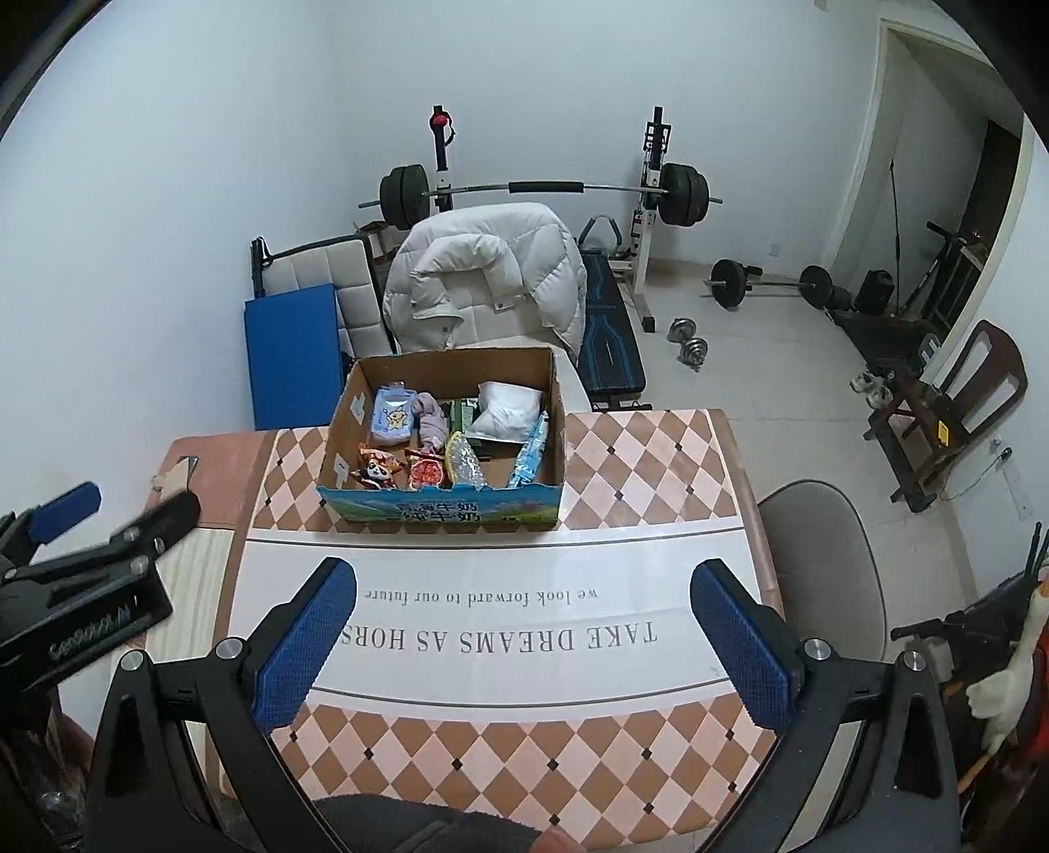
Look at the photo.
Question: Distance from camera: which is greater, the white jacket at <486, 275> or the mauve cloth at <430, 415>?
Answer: white jacket

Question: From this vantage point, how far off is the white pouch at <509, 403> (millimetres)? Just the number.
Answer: 621

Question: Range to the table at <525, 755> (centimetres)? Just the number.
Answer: 39.4

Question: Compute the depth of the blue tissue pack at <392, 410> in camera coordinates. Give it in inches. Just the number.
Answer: 26.0

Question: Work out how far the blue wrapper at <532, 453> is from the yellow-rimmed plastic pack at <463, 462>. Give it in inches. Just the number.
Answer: 4.0

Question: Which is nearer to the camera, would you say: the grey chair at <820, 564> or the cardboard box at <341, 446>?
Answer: grey chair

